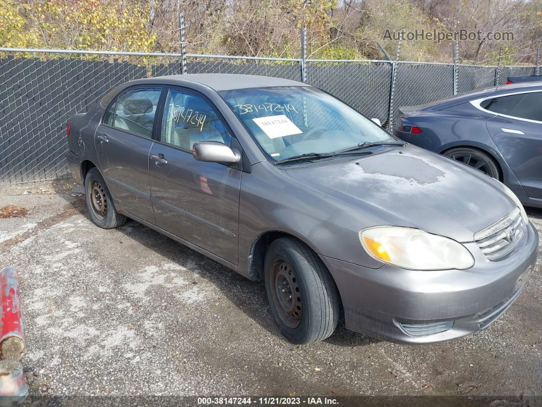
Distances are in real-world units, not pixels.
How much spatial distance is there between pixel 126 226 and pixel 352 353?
10.3 ft

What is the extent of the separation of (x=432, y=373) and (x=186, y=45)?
39.3 ft

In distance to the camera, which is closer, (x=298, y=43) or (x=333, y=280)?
(x=333, y=280)

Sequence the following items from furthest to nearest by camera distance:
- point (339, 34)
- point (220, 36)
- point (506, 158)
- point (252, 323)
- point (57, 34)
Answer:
point (339, 34), point (220, 36), point (57, 34), point (506, 158), point (252, 323)

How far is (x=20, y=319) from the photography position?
8.80 feet

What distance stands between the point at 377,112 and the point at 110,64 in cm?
593

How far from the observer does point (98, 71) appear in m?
6.91

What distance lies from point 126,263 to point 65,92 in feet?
11.8

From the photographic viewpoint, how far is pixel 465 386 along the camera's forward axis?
2.66m

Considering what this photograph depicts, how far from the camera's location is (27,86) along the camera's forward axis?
6356 mm

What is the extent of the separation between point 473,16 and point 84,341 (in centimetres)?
2463

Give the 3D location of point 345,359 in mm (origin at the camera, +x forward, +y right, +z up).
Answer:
(2910, 466, -970)

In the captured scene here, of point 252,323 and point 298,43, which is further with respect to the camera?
point 298,43

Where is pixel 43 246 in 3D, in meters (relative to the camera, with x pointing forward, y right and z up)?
(4.63, -2.25, -0.42)

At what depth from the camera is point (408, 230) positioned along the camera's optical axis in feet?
8.29

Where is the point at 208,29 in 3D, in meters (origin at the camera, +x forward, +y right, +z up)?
(13.04, -1.73, 4.83)

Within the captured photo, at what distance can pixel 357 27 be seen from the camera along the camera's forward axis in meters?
18.8

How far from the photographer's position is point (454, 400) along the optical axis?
2561mm

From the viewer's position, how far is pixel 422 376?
2758 mm

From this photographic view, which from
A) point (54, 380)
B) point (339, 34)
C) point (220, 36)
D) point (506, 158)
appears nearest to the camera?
point (54, 380)

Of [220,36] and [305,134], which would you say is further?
[220,36]

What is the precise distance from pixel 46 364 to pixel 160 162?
170 centimetres

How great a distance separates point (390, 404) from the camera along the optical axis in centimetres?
253
